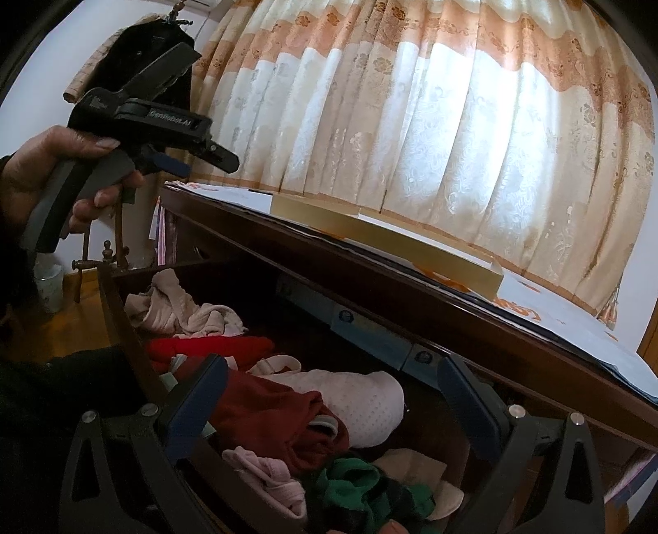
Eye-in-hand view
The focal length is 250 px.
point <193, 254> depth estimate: 0.499 m
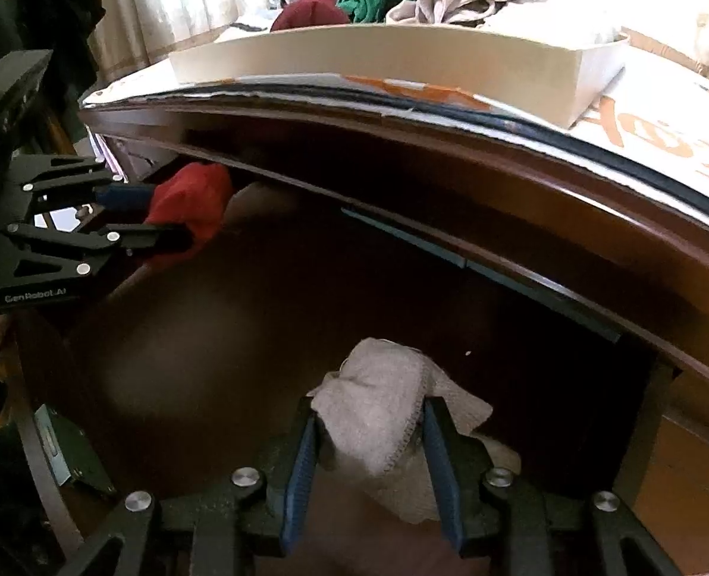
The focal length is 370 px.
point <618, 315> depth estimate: 0.106 m
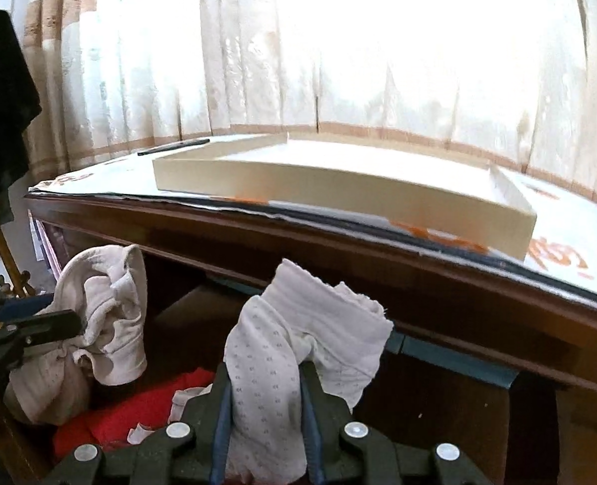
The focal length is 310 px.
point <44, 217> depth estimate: 0.391 m
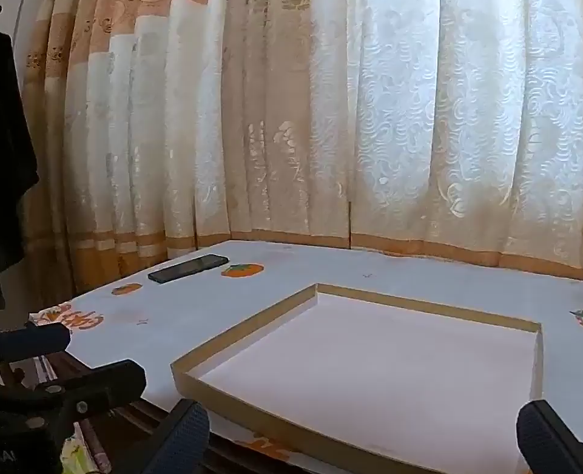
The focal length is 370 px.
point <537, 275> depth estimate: 0.583 m
